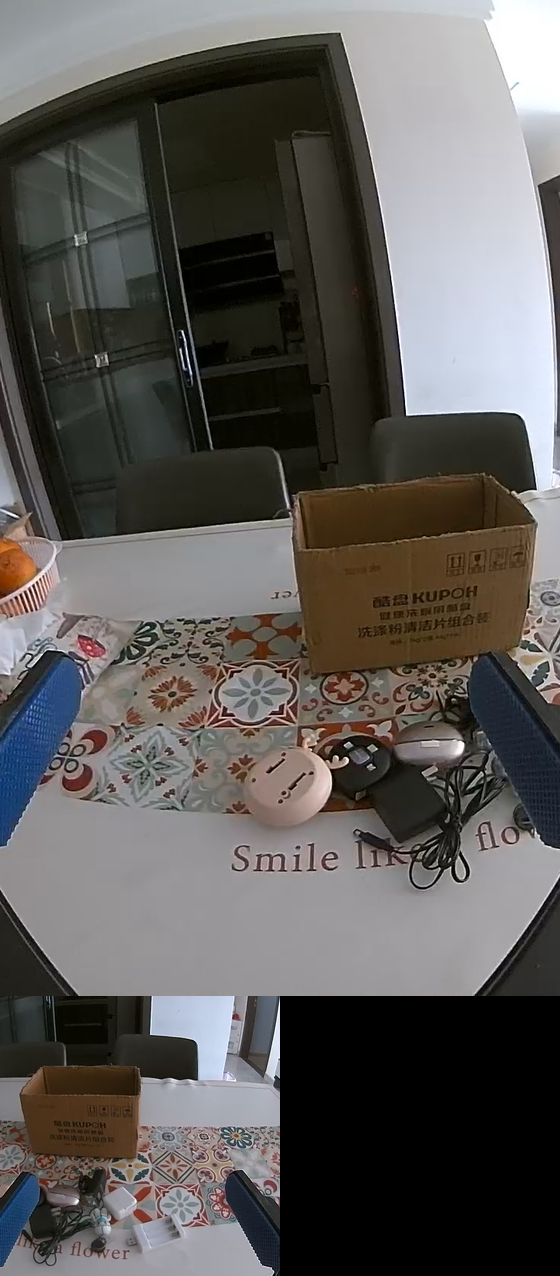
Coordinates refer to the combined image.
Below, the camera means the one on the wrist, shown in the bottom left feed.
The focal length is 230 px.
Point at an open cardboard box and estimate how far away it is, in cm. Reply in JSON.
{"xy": [83, 1121], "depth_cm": 41.8}
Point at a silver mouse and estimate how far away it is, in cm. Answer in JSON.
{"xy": [63, 1194], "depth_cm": 35.5}
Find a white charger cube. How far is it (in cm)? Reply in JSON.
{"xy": [121, 1202], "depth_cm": 34.7}
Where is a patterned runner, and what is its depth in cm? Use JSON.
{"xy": [202, 1175], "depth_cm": 43.5}
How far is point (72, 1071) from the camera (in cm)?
51.1
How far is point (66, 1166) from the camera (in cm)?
45.0
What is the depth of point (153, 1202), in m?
0.38
